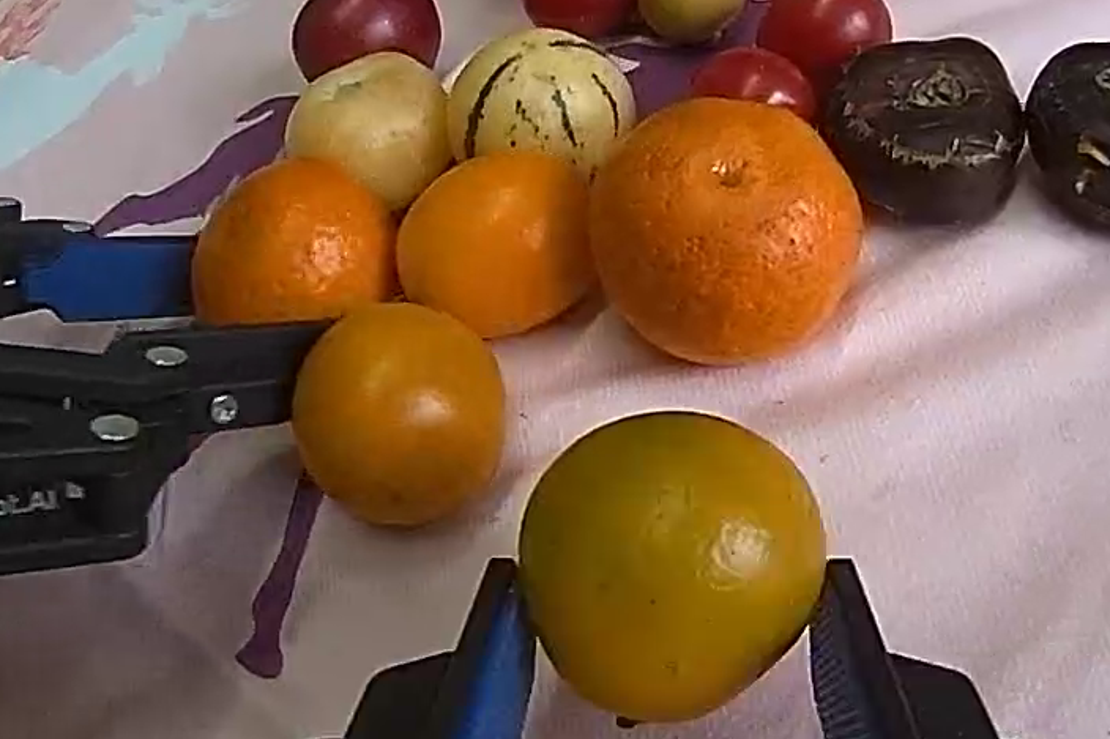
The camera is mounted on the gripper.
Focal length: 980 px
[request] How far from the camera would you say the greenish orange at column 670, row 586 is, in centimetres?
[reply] 10.4 cm
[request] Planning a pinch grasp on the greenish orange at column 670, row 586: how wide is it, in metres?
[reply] 0.037 m
